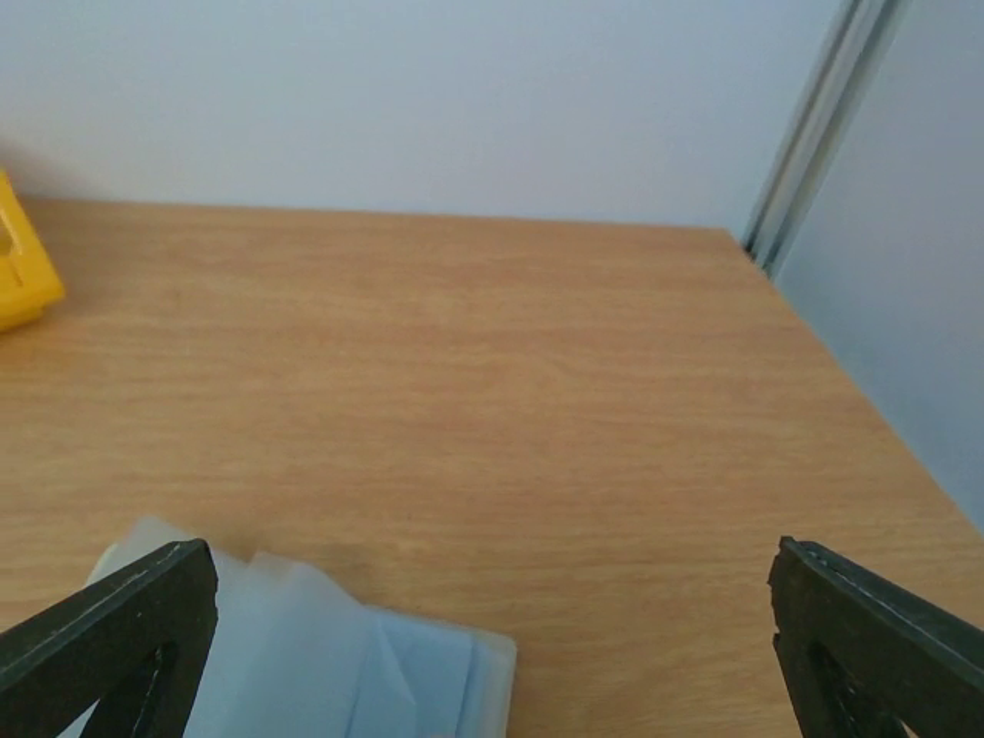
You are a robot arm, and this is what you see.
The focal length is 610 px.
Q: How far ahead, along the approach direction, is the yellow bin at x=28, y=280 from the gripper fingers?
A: around 0.212 m
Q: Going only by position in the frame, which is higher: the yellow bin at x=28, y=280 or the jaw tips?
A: the yellow bin at x=28, y=280
